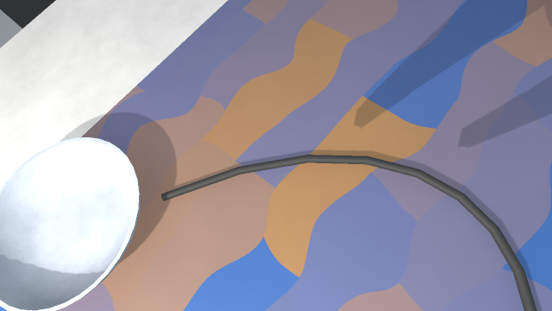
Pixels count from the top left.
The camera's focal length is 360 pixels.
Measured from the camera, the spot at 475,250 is twenty-three centimetres away.
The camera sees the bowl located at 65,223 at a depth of thirty centimetres.
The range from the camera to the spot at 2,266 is twenty-eight centimetres.
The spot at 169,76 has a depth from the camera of thirty-five centimetres.
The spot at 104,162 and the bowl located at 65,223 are six centimetres apart.
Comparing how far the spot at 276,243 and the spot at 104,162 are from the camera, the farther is the spot at 104,162.
